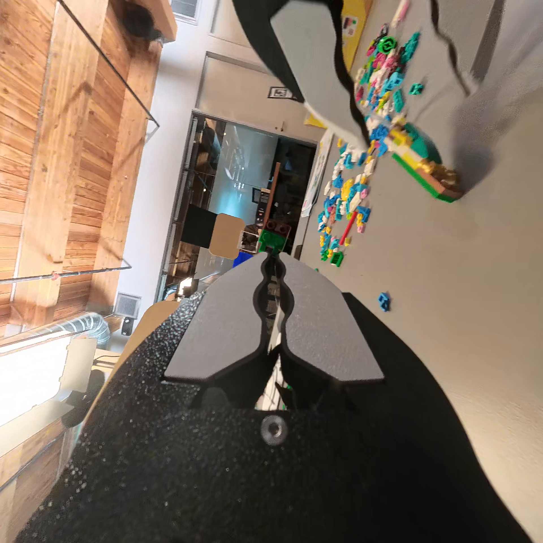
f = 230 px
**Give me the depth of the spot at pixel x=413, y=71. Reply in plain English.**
Around 22.1 cm.

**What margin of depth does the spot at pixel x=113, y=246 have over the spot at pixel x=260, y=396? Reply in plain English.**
Something like 326.0 cm.

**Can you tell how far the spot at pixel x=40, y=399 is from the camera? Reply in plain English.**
The spot at pixel x=40, y=399 sits about 65.8 cm away.

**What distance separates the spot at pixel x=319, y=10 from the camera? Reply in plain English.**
Roughly 10.5 cm.

